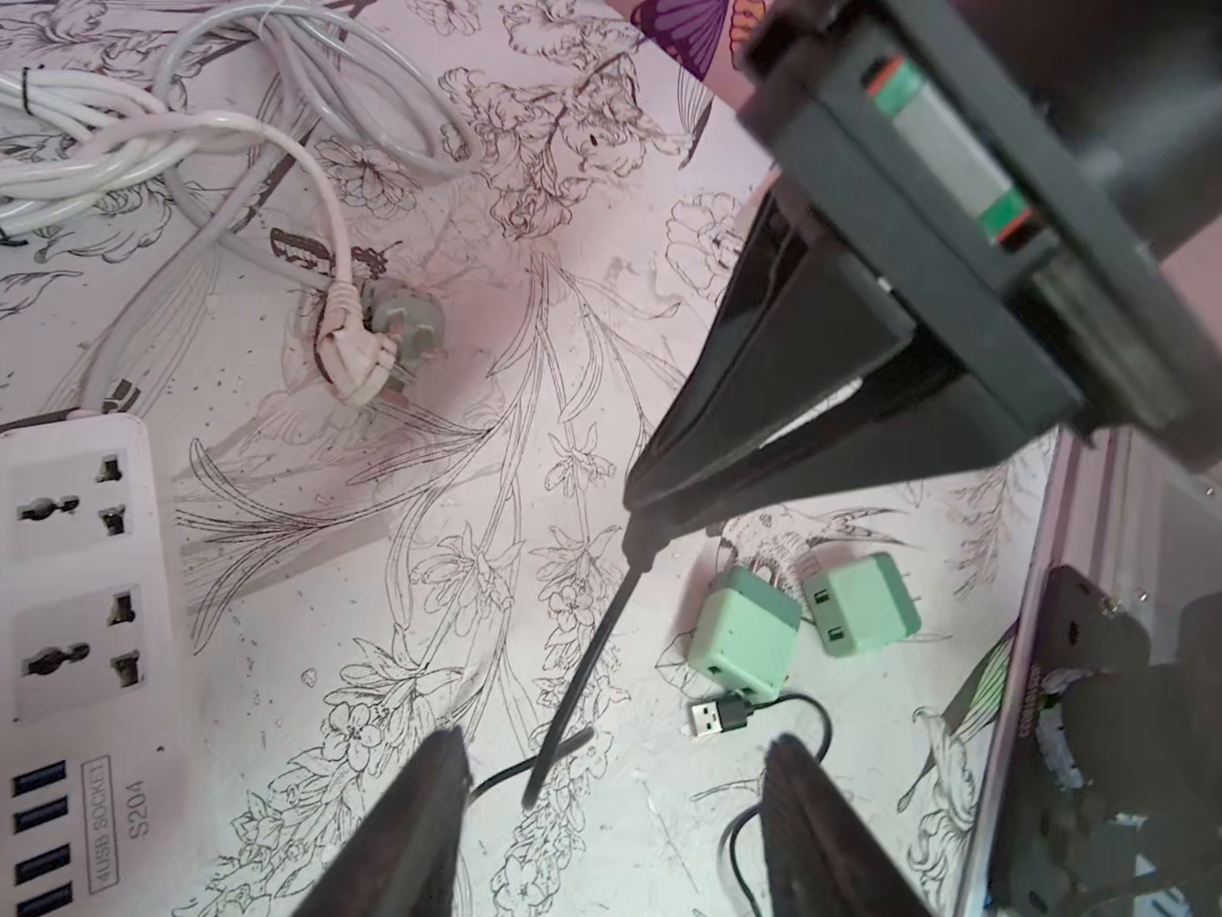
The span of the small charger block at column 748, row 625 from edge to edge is 46 millimeters.
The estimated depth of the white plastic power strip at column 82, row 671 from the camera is 198 millimeters.
